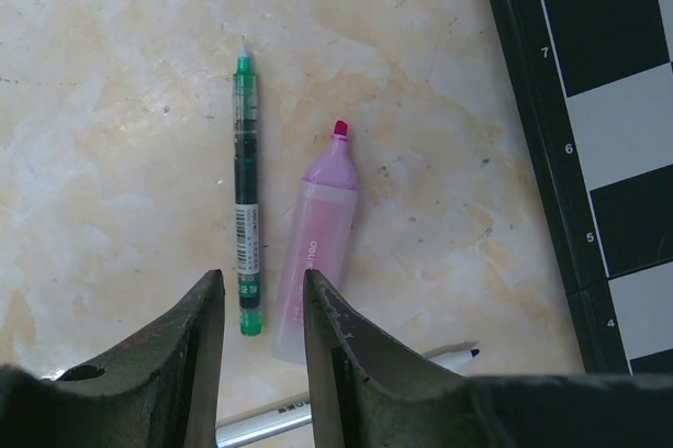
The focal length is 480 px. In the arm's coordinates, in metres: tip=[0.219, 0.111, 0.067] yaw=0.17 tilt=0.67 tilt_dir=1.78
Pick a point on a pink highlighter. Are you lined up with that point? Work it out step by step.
Pink highlighter: at (326, 201)
Going straight down, the gripper lands at: (271, 234)
Error right in the image ≈ 0.022 m
Error up in the image ≈ 0.017 m
Image right, in the arm's axes = (cos(yaw), sin(yaw)) = (cos(0.17), sin(0.17)) = (0.986, 0.169)
Image up, in the arm's axes = (-sin(yaw), cos(yaw)) = (-0.169, 0.986)
Move = error right · image right + error up · image up = 0.022 · (0.986, 0.169) + 0.017 · (-0.169, 0.986) = (0.019, 0.020) m
Target = tip + move = (0.219, 0.111) + (0.019, 0.020) = (0.238, 0.131) m
Length of the move = √(0.019² + 0.020²) = 0.028 m
Lined up (within 0.02 m)? 0.028 ≥ 0.02, so no
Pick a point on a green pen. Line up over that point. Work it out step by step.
Green pen: at (246, 80)
Going straight down, the gripper lands at: (271, 234)
Error right in the image ≈ -0.009 m
Error up in the image ≈ 0.064 m
Image right, in the arm's axes = (cos(yaw), sin(yaw)) = (cos(0.17), sin(0.17)) = (0.986, 0.169)
Image up, in the arm's axes = (-sin(yaw), cos(yaw)) = (-0.169, 0.986)
Move = error right · image right + error up · image up = -0.009 · (0.986, 0.169) + 0.064 · (-0.169, 0.986) = (-0.020, 0.062) m
Target = tip + move = (0.219, 0.111) + (-0.020, 0.062) = (0.199, 0.173) m
Length of the move = √((-0.020)² + 0.062²) = 0.065 m
Lined up before the move (within 0.02 m)? 0.065 ≥ 0.02, so no
